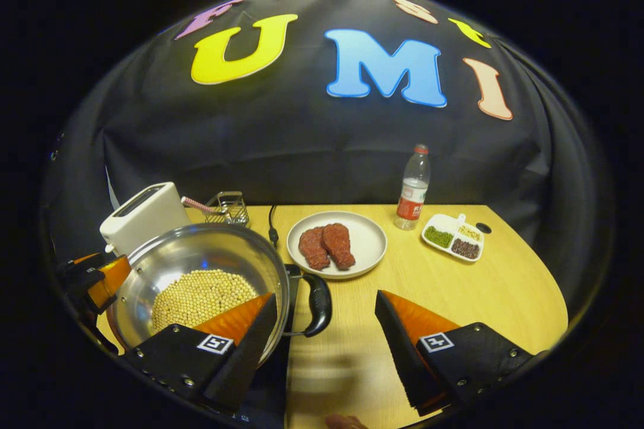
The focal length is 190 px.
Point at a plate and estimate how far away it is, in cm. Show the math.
Pixel: (367, 233)
Edge pixels: (287, 245), (386, 245)
Span in the image = 386 - 287 = 99 px
Actual span ≈ 20.1 cm
Depth = focal length · actual span / span in the image = 190 · 20.1 / 99 = 38.6 cm
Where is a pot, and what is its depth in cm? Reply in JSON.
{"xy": [202, 246], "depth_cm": 24.8}
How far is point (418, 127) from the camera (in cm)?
42.2
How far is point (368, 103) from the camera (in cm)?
40.0
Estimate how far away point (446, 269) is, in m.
0.315
